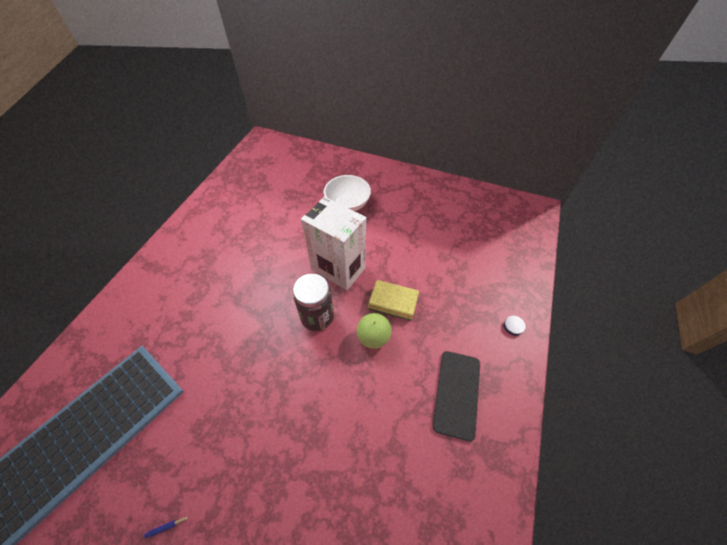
1. how far apart the sponge located at (393, 300) and the jar located at (313, 302)
Measure in centimeters. Roughly is fine. Tell me briefly.
Roughly 18 cm.
2. how far apart the cap located at (514, 325) and the bowl located at (348, 192)
Measure in centimeters. Roughly is fine. Tell me briefly.
Roughly 51 cm.
3. how far apart the spot at pixel (144, 406) and the spot at pixel (588, 359)
Measure in centimeters. Roughly is fine. Tell me briefly.
Roughly 147 cm.
4. how far apart the spot at pixel (151, 102) and the spot at pixel (423, 239)
Measure in centimeters. Roughly is fine. Tell me briefly.
Roughly 243 cm.
5. how far apart the spot at pixel (232, 21) and the spot at pixel (567, 262)
Measure in centimeters. Roughly is fine. Tell me briefly.
Roughly 158 cm.
6. For this image, determine the depth of the cap located at (514, 325). Measure in centimeters. Roughly is fine. Tell me briefly.
The depth is 69 cm.
